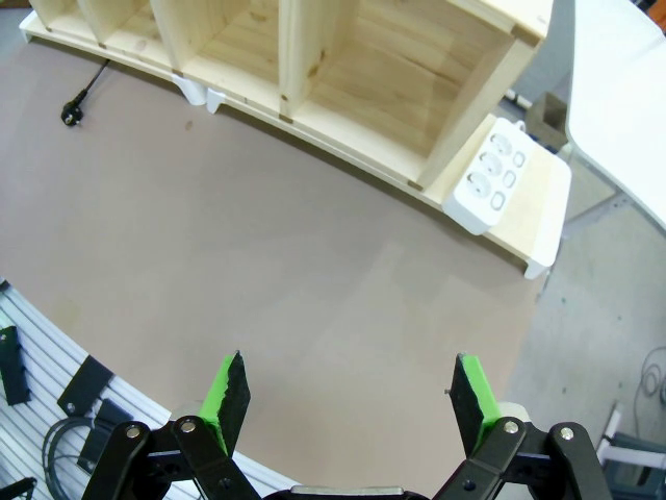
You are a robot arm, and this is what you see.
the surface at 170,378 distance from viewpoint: 43.4 cm
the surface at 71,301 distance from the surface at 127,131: 27.4 cm
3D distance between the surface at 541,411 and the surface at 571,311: 47.9 cm
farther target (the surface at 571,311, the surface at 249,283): The surface at 571,311
